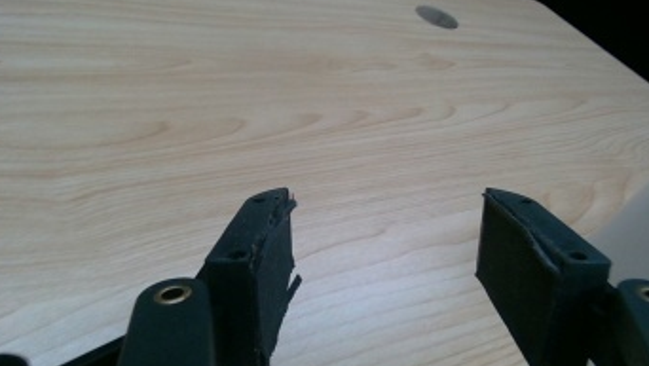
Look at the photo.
Would the surface at column 190, row 186 be farther from the viewpoint than the surface at column 329, row 357?
Yes
Estimate how far from the lens the surface at column 352, row 310 is. Round it.
About 21 cm
Which sits closer to the camera, the surface at column 21, row 29 or the surface at column 460, row 321, in this frame?
The surface at column 460, row 321
